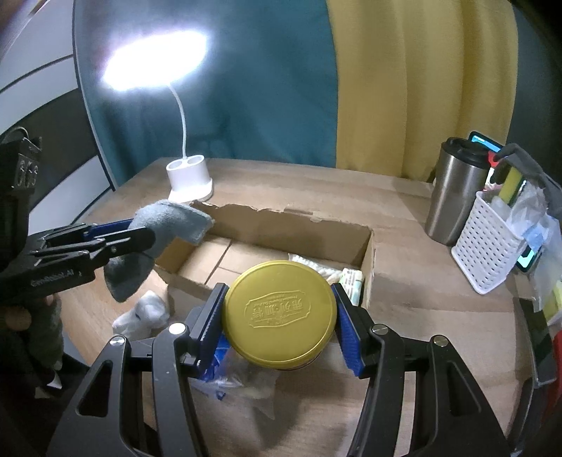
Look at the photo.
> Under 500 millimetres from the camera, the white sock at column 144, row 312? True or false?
True
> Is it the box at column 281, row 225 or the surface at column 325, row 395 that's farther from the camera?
The box at column 281, row 225
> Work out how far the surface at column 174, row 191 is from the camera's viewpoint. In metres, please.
0.455 metres
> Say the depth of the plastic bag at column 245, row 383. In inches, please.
5.9 inches
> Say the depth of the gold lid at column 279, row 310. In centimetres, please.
9.8 centimetres
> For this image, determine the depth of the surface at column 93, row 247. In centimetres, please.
11.1 centimetres
